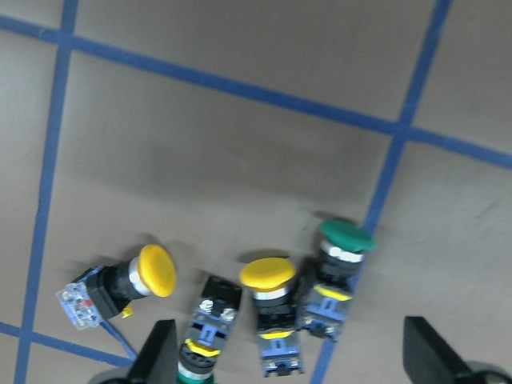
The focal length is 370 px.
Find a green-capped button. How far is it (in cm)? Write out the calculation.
Position in the image: (353, 239)
Endpoints: (321, 225), (372, 248)
Apparent size = √((372 - 321)² + (248 - 225)²) = 56 px
Real size ≈ 3.6 cm
Distance from the camera = focal length × real size / apparent size = 370 × 3.6 / 56 = 23.8 cm
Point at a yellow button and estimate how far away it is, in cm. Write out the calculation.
Position in the image: (157, 271)
Endpoints: (148, 244), (165, 296)
Apparent size = √((165 - 148)² + (296 - 244)²) = 55 px
Real size ≈ 3.9 cm
Distance from the camera = focal length × real size / apparent size = 370 × 3.9 / 55 = 26.2 cm
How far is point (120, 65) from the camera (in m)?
0.257
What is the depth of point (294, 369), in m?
0.259
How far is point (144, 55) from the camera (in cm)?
25.5
